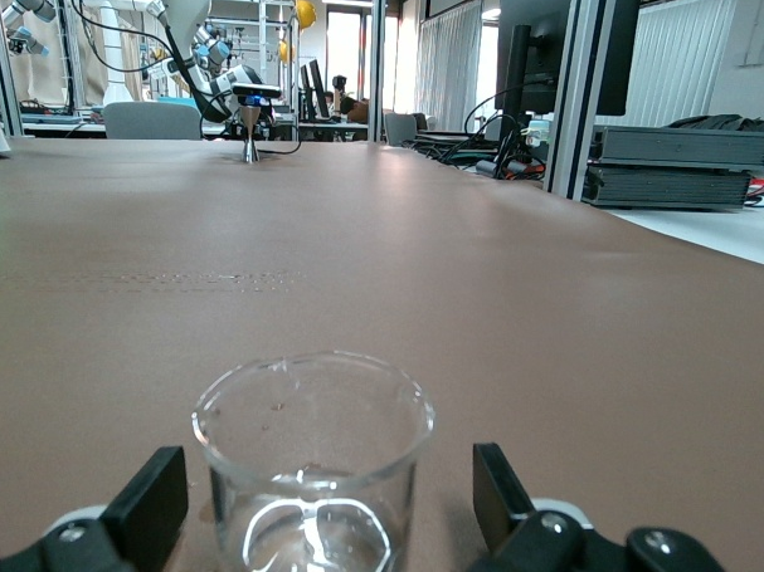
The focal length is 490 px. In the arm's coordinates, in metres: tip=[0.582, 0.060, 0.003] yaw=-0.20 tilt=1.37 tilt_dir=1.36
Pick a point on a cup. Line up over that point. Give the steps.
Cup: at (312, 439)
Going straight down, the gripper lands at: (331, 471)
Error right in the picture ≈ -0.008 m
Error up in the picture ≈ 0.017 m
Picture right, in the arm's axes = (cos(yaw), sin(yaw)) = (cos(-0.20), sin(-0.20)) = (0.980, -0.199)
Picture up, in the arm's axes = (-sin(yaw), cos(yaw)) = (0.199, 0.980)
Move = error right × picture right + error up × picture up = -0.008 × (0.980, -0.199) + 0.017 × (0.199, 0.980) = (-0.004, 0.018) m
Goal = tip + move = (0.582, 0.060) + (-0.004, 0.018) = (0.578, 0.078) m
Length of the move = √((-0.004)² + 0.018²) = 0.018 m
Lined up already (within 0.02 m)? 0.018 < 0.02, so yes
